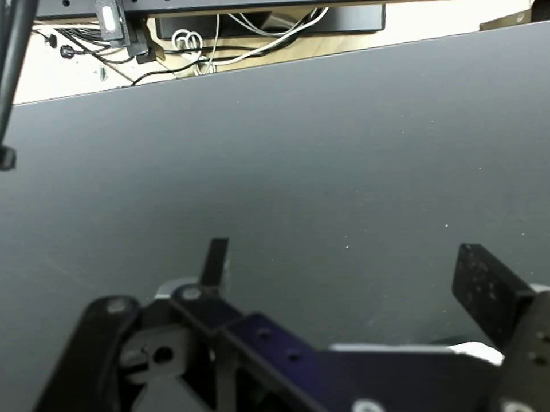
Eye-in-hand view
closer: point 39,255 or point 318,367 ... point 318,367
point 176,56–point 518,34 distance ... 1094 millimeters
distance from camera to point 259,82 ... 439 millimeters
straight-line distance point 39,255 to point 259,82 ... 305 millimeters
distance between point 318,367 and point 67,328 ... 488 millimeters
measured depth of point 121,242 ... 464 millimeters
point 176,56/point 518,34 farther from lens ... point 176,56
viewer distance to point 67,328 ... 485 millimeters
